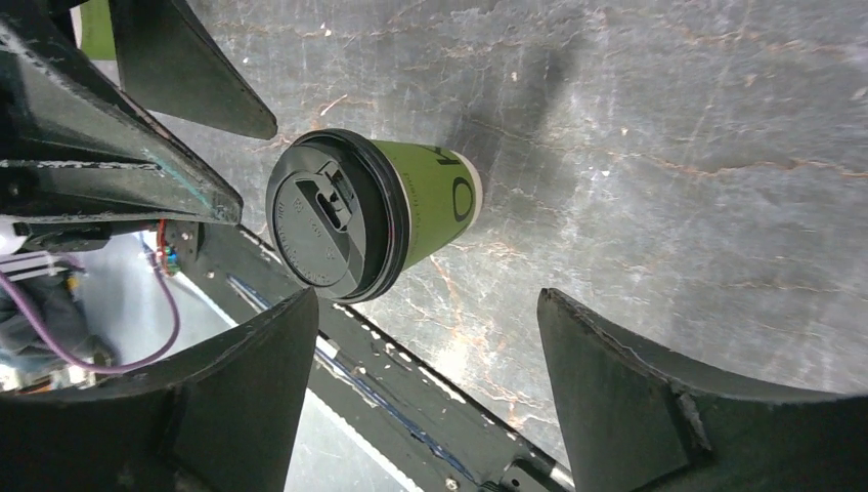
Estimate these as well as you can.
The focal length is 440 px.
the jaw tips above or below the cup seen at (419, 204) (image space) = below
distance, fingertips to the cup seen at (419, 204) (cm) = 8
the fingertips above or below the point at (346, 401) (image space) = above
